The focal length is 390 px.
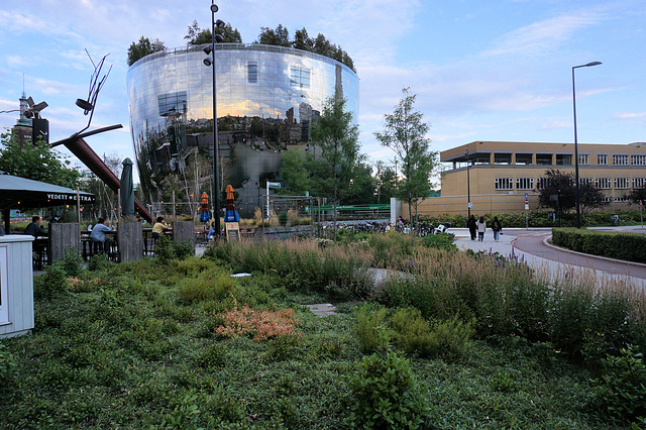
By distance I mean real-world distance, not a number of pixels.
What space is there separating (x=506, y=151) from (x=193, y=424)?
65171mm

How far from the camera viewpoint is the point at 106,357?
3904 millimetres

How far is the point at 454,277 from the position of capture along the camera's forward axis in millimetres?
5711

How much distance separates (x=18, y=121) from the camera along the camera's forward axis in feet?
145

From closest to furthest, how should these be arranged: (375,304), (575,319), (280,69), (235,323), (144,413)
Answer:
(144,413) → (575,319) → (235,323) → (375,304) → (280,69)

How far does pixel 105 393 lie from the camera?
11.1ft

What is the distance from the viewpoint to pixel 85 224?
43.2 metres

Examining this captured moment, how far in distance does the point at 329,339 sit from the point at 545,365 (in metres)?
2.37

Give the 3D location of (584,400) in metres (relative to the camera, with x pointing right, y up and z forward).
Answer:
(2.29, -1.62, 3.37)

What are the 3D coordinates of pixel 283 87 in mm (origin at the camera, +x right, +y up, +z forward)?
(-6088, 19498, 58938)

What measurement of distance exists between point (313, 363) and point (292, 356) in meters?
0.33

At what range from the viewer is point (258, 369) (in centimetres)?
393

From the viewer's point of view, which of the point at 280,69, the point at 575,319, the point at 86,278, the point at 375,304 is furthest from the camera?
the point at 280,69

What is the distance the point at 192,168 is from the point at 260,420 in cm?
5781

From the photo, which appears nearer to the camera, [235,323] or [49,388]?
[49,388]

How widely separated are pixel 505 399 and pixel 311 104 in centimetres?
6108

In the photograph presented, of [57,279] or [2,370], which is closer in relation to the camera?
[2,370]

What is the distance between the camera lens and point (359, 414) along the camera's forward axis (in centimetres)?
284

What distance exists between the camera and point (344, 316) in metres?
6.12

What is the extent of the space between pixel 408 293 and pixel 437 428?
126 inches

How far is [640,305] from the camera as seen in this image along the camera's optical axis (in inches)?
153

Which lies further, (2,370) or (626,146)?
(626,146)

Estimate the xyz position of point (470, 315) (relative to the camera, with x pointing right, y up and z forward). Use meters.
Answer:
(1.99, -1.35, 5.19)
